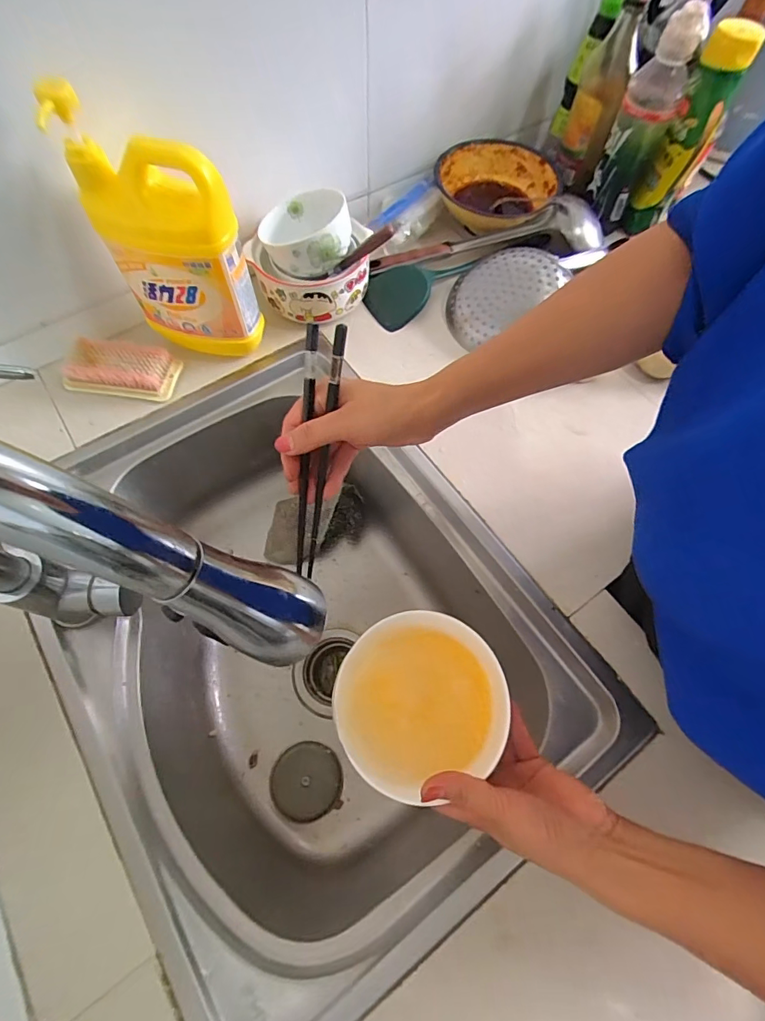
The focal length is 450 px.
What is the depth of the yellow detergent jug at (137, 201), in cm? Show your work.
Edge pixels: (65, 80), (212, 355)
True size across the view ≈ 32.2 cm
Size in pixels = sqrt((212 - 65)^2 + (355 - 80)^2) = 312 px
Depth = focal length * true size / size in pixels = 450 * 32.2 / 312 = 46.4 cm
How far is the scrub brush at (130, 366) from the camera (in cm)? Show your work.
Edge pixels: (66, 362), (179, 377)
True size across the view ≈ 13.7 cm
Size in pixels = sqrt((179 - 66)^2 + (377 - 362)^2) = 114 px
Depth = focal length * true size / size in pixels = 450 * 13.7 / 114 = 54.1 cm
